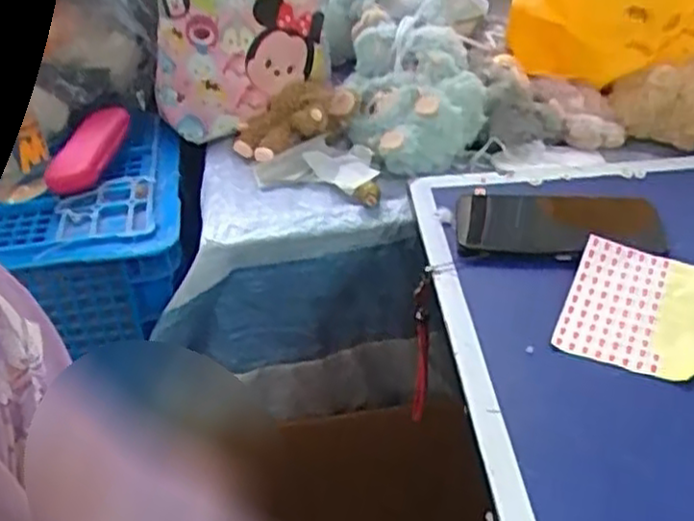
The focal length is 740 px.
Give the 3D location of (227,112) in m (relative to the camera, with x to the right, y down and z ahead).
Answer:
(-0.125, -0.155, 0.775)

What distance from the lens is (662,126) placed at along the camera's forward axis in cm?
73.2

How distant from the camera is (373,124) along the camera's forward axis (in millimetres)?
751

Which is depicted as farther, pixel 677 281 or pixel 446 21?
pixel 446 21

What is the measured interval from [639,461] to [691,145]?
395 millimetres

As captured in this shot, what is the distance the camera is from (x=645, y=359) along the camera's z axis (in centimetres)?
51.3

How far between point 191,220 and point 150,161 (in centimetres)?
9.2

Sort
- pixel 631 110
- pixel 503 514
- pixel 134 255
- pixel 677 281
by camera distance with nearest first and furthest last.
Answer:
pixel 503 514 < pixel 677 281 < pixel 134 255 < pixel 631 110

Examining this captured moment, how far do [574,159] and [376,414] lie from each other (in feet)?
1.089

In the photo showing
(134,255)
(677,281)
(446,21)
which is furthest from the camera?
(446,21)

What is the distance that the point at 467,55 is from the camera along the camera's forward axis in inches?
30.48

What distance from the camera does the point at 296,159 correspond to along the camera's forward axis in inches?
29.04

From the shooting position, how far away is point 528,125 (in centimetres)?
74.4

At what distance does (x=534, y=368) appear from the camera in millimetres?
512

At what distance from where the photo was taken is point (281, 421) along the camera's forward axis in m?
0.776

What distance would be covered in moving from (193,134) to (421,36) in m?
0.264

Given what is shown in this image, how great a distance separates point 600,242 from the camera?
0.577m

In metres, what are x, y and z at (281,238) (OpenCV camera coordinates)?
(-0.060, -0.020, 0.678)

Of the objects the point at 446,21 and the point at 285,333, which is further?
the point at 446,21

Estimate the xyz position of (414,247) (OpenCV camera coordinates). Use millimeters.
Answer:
(62, -12, 678)

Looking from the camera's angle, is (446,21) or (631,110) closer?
(631,110)

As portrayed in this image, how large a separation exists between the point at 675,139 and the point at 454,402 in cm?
34.5

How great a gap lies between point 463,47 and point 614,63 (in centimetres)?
15.4
